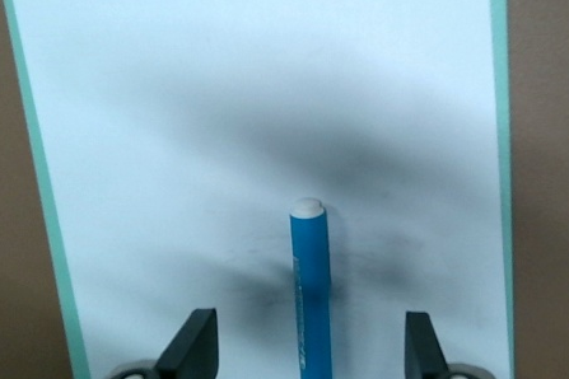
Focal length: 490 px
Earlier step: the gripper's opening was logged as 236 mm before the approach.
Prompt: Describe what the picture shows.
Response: A pen-like object lies on a white surface with coloured borders, between two dark gripper fingers, with a brown surface on either side.

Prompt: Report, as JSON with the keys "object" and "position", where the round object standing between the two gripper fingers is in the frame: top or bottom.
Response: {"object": "not round; it is long and cylindrical, like a pen", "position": "bottom"}

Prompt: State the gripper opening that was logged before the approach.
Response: The gripper opening was logged as 236 mm.

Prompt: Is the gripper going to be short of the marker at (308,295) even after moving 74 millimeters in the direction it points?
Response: No.

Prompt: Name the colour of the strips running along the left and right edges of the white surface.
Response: Teal green

